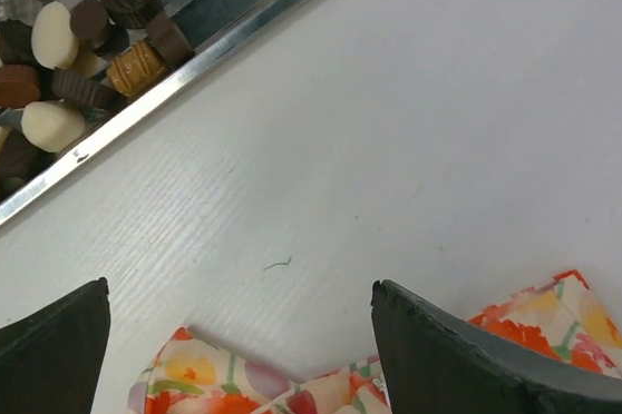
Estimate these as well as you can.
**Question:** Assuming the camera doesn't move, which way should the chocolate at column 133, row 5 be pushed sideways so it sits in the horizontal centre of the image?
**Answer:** Right.

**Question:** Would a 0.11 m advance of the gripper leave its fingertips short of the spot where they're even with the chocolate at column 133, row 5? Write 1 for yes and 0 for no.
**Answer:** 1

